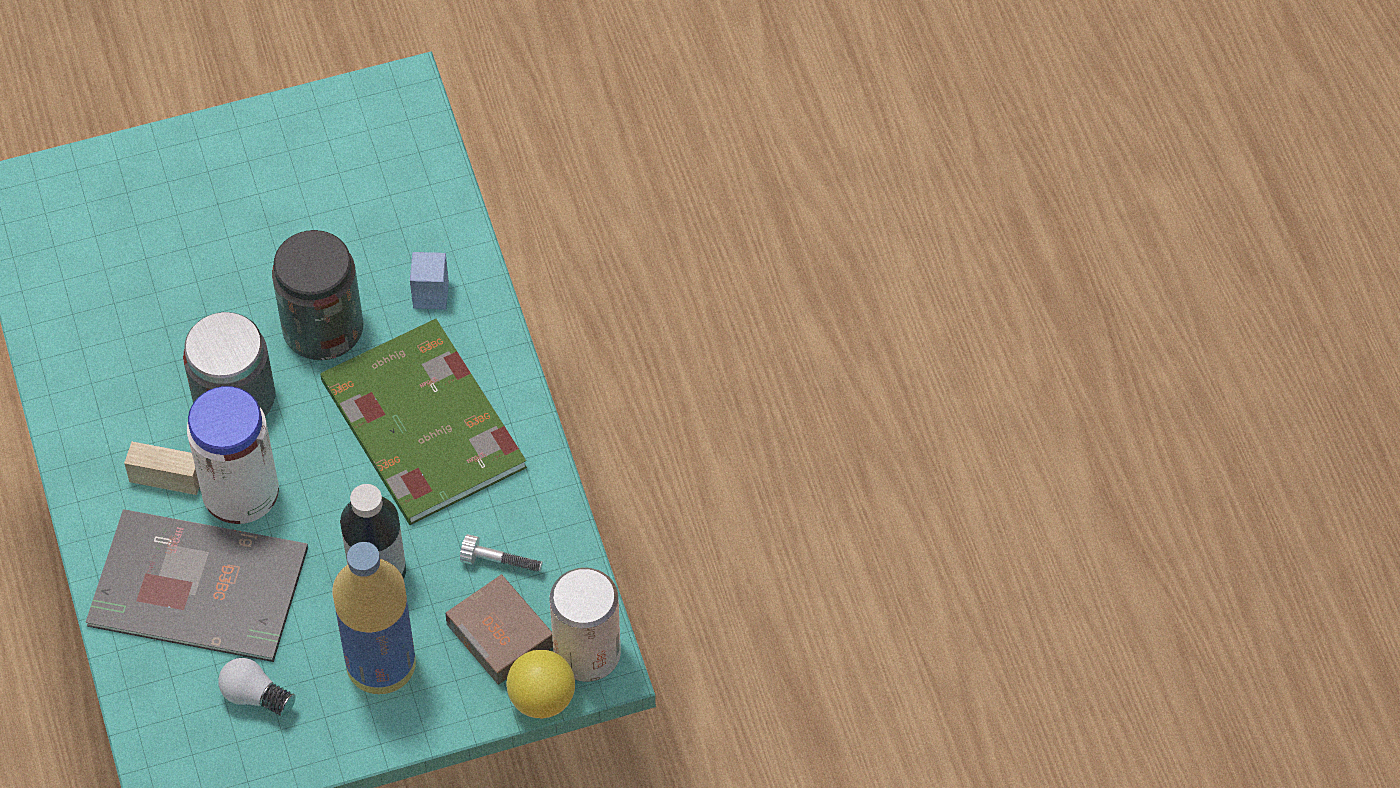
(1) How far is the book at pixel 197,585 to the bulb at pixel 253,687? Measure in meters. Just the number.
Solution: 0.15
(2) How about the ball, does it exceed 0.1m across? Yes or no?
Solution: no
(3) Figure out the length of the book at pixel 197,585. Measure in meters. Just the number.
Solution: 0.19
